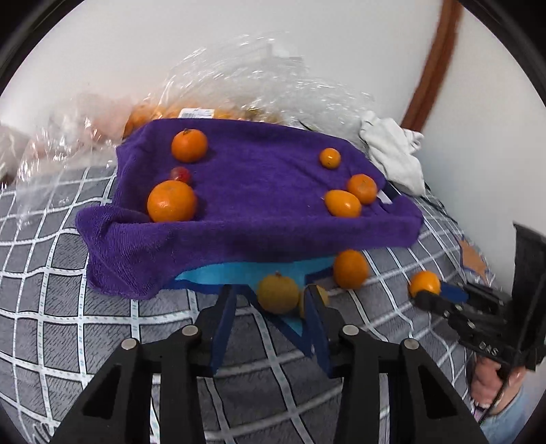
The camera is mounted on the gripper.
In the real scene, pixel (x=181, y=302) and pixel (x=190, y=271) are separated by 24 mm, point to point.
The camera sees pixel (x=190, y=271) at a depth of 138 mm.
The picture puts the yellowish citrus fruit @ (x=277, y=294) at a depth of 128 mm.
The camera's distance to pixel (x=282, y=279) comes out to 134 mm.
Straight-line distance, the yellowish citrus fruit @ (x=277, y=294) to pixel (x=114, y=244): 105 mm.
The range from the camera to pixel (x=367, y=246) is 202 mm.
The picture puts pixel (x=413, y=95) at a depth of 446 mm.
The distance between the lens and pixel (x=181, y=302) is 123 mm.
